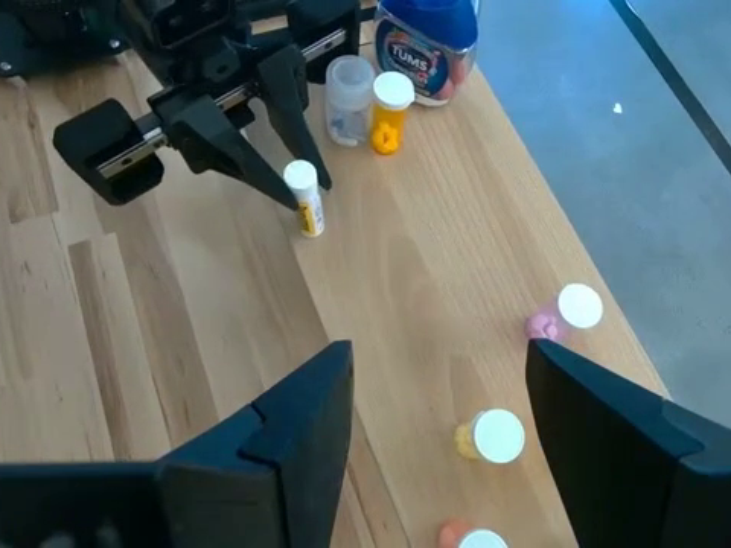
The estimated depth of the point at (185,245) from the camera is 49.8 cm.
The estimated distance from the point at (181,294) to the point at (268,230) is 10.3 cm.
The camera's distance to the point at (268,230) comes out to 50.9 cm.
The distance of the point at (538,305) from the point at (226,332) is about 28.5 cm.
